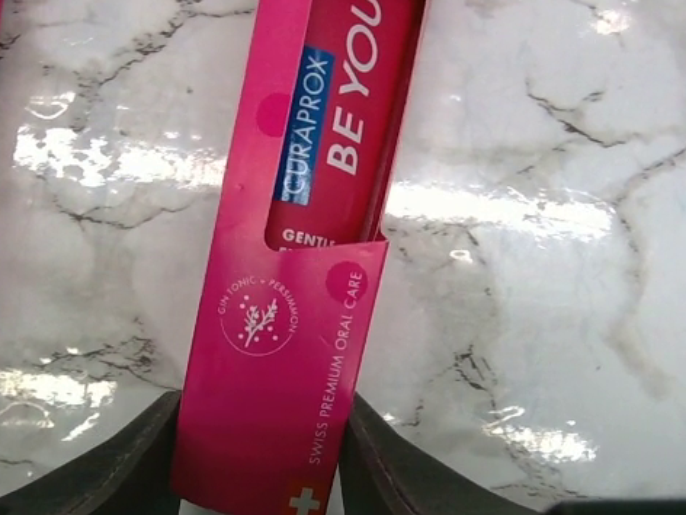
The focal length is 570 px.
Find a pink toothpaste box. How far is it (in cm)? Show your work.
Location: (288, 296)
Opposite edges: (216, 225), (383, 257)
Span in pixels = √((383 − 216)² + (257 − 225)²) = 170 px
True span ≈ 3.4 cm
Distance = focal length × true span ÷ span in pixels = 570 × 3.4 ÷ 170 = 11.4 cm
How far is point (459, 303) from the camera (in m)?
0.153
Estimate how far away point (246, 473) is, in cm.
12.2
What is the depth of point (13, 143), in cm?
14.5
